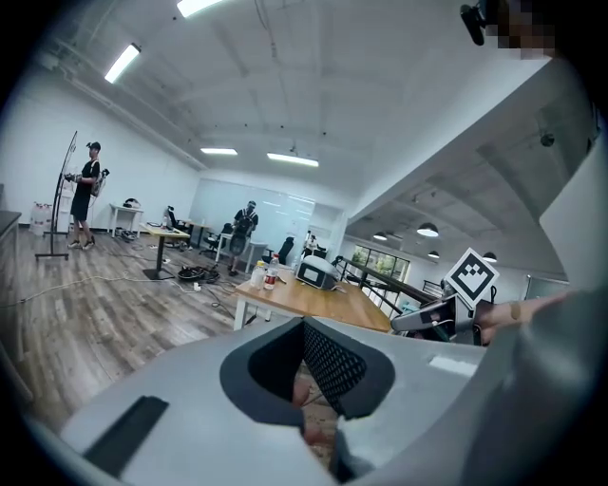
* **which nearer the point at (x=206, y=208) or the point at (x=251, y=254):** The point at (x=251, y=254)
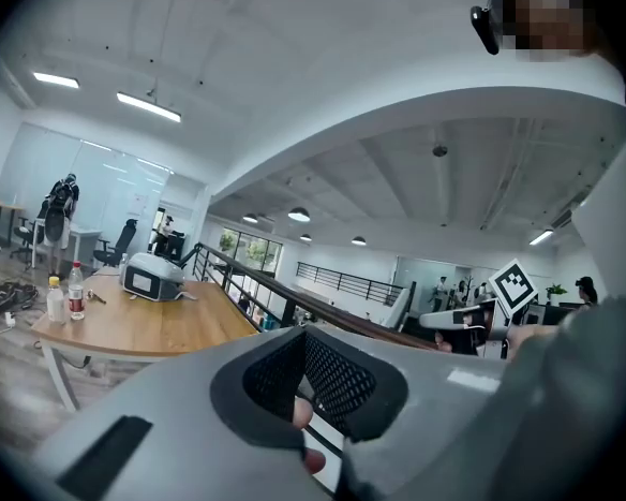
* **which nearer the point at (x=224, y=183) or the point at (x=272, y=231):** The point at (x=224, y=183)
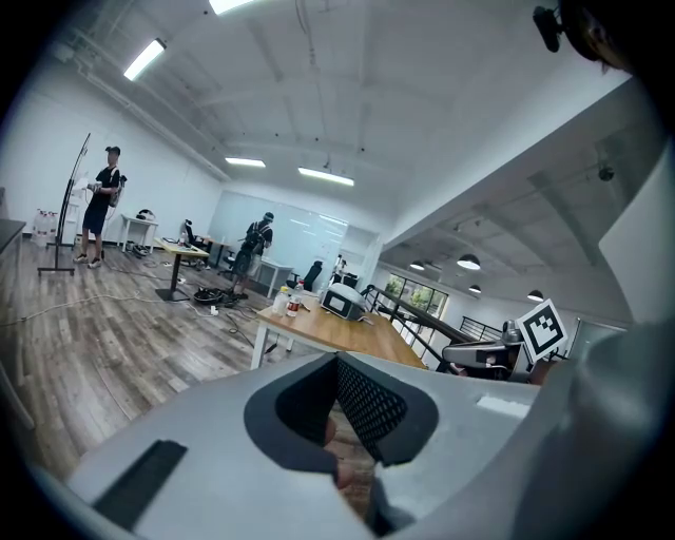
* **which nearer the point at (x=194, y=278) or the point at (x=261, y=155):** The point at (x=194, y=278)
